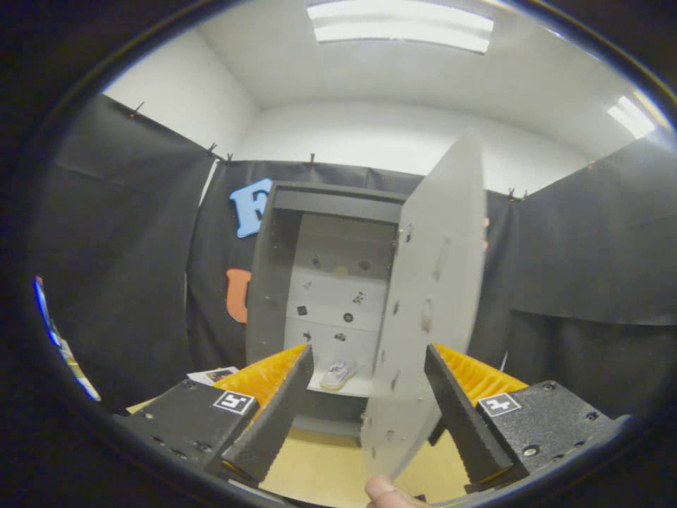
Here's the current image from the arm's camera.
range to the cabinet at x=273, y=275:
69.3 centimeters
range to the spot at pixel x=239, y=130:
164.3 centimeters
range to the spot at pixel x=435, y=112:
145.5 centimeters
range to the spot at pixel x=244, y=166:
124.7 centimeters
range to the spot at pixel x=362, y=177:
112.7 centimeters
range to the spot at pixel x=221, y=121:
140.4 centimeters
